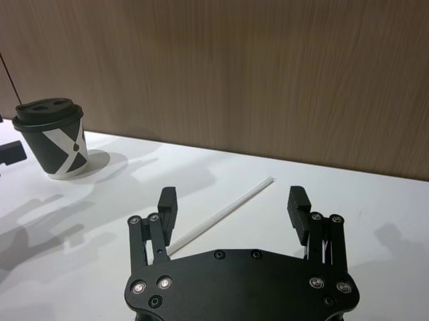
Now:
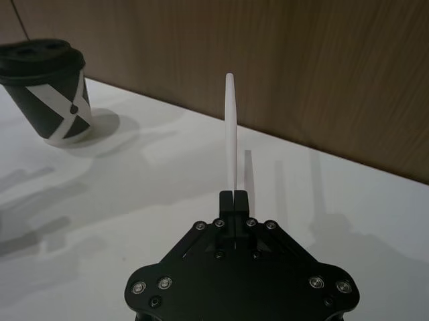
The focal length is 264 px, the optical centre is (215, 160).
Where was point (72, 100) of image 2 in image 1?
[75, 140]
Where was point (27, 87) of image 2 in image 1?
[43, 132]
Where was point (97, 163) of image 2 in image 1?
[97, 187]
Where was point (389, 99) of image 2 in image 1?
[302, 113]
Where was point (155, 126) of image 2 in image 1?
[139, 156]
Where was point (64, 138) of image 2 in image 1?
[67, 171]
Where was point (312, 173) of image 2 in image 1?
[262, 173]
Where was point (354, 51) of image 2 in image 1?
[273, 85]
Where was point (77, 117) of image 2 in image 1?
[78, 154]
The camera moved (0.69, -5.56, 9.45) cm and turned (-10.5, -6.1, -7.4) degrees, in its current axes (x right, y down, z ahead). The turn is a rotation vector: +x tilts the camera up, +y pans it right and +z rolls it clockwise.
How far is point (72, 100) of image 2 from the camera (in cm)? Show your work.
Match in image 1: (75, 140)
Lens distortion: small
Without the rotation = (75, 140) rotated by (10.5, 6.1, 7.4) degrees = (112, 76)
Parallax in x = 112 - 72 = 40 px
Pixels from centre = 112 - 215 = -103 px
Depth = (focal length * move right - pixels from centre * move ahead) / parallax = (264 * 0.69 - (-103) * 9.45) / 40 = (182.16 - (-973.35)) / 40 = 1155.51 / 40 = 28.9 cm
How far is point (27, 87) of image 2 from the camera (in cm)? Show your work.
Match in image 1: (43, 132)
Lens distortion: small
Without the rotation = (43, 132) rotated by (10.5, 6.1, 7.4) degrees = (82, 65)
Parallax in x = 82 - 27 = 55 px
Pixels from centre = 82 - 215 = -133 px
Depth = (focal length * move right - pixels from centre * move ahead) / parallax = (264 * 0.69 - (-133) * 9.45) / 55 = (182.16 - (-1256.85)) / 55 = 1439.01 / 55 = 26.2 cm
